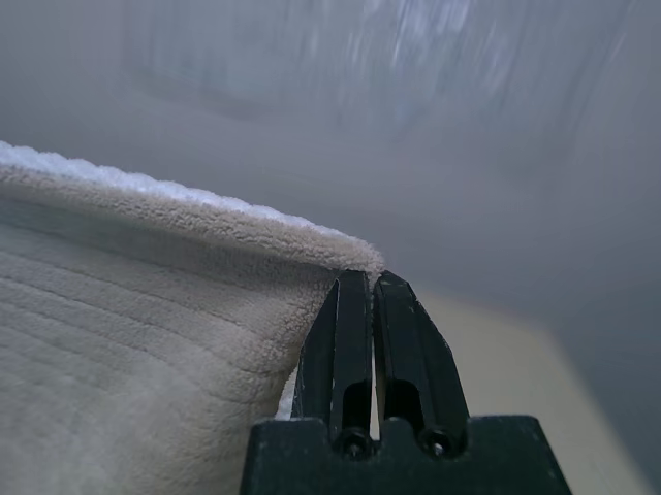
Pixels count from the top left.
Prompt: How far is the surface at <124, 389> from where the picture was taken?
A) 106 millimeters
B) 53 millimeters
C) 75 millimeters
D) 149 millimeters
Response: D

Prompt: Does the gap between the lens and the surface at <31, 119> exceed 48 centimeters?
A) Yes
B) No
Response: A

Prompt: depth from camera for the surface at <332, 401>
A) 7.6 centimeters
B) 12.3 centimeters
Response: A

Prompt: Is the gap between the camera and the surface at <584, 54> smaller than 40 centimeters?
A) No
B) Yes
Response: A

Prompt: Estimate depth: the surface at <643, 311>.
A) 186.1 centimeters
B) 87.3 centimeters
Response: B

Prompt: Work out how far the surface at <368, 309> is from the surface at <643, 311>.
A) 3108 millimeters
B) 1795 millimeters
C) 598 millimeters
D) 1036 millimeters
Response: D

